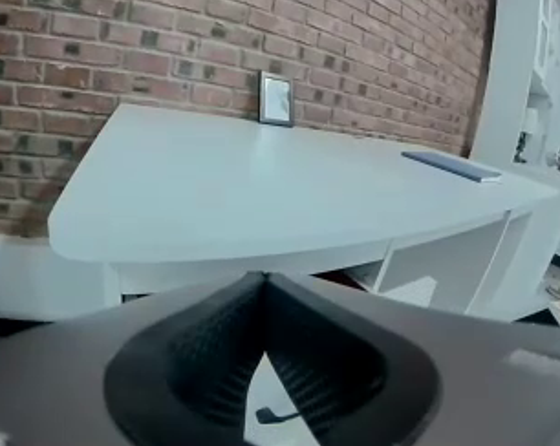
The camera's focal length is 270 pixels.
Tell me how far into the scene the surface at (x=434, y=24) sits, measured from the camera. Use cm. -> 88.0 centimetres
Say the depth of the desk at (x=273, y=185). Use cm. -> 25.4 centimetres
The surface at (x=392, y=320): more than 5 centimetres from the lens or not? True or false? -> true
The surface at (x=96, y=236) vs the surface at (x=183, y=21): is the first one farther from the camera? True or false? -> false
